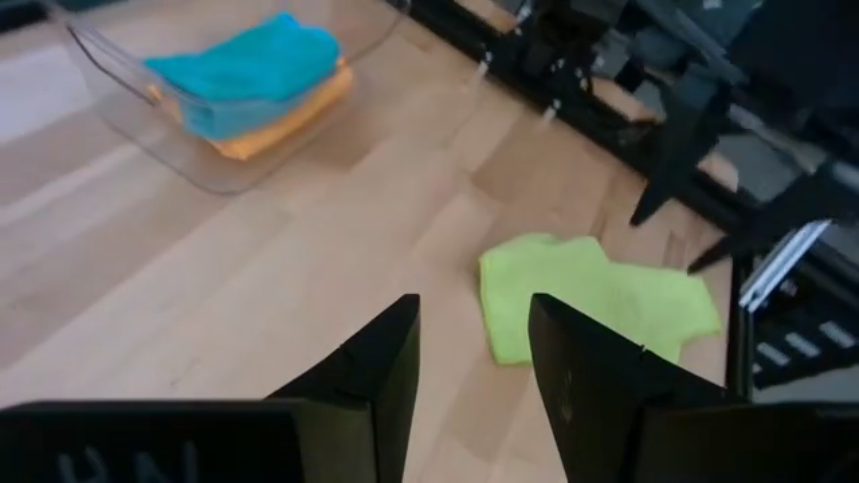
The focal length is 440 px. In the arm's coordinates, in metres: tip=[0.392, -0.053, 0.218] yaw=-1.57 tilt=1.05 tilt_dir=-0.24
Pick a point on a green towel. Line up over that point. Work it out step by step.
Green towel: pixel (648, 302)
Spot straight below the gripper: (315, 471)
Error right in the picture ≈ 0.299 m
Error up in the picture ≈ 0.169 m
Picture right, in the arm's axes = (cos(yaw), sin(yaw)) = (cos(-1.57), sin(-1.57)) = (0.001, -1.000)
Picture up, in the arm's axes = (-sin(yaw), cos(yaw)) = (1.000, 0.001)
Move = error right × picture right + error up × picture up = 0.299 × (0.001, -1.000) + 0.169 × (1.000, 0.001) = (0.169, -0.299) m
Target = tip + move = (0.392, -0.053) + (0.169, -0.299) = (0.561, -0.352) m
Length of the move = √(0.169² + (-0.299)²) = 0.343 m
Lined up to begin with (within 0.02 m)? 0.343 ≥ 0.02, so no
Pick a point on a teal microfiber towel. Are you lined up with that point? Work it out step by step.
Teal microfiber towel: pixel (251, 75)
Spot straight below the gripper: (315, 471)
Error right in the picture ≈ -0.112 m
Error up in the picture ≈ 0.282 m
Picture right, in the arm's axes = (cos(yaw), sin(yaw)) = (cos(-1.57), sin(-1.57)) = (0.001, -1.000)
Picture up, in the arm's axes = (-sin(yaw), cos(yaw)) = (1.000, 0.001)
Move = error right × picture right + error up × picture up = -0.112 × (0.001, -1.000) + 0.282 × (1.000, 0.001) = (0.282, 0.112) m
Target = tip + move = (0.392, -0.053) + (0.282, 0.112) = (0.674, 0.059) m
Length of the move = √(0.282² + 0.112²) = 0.303 m
Lined up (within 0.02 m)? 0.303 ≥ 0.02, so no
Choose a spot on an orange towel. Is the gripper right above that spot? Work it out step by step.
Orange towel: pixel (251, 142)
Spot straight below the gripper: (315, 471)
Error right in the picture ≈ -0.098 m
Error up in the picture ≈ 0.236 m
Picture right, in the arm's axes = (cos(yaw), sin(yaw)) = (cos(-1.57), sin(-1.57)) = (0.001, -1.000)
Picture up, in the arm's axes = (-sin(yaw), cos(yaw)) = (1.000, 0.001)
Move = error right × picture right + error up × picture up = -0.098 × (0.001, -1.000) + 0.236 × (1.000, 0.001) = (0.236, 0.098) m
Target = tip + move = (0.392, -0.053) + (0.236, 0.098) = (0.628, 0.045) m
Length of the move = √(0.236² + 0.098²) = 0.256 m
Lined up (within 0.02 m)? 0.256 ≥ 0.02, so no
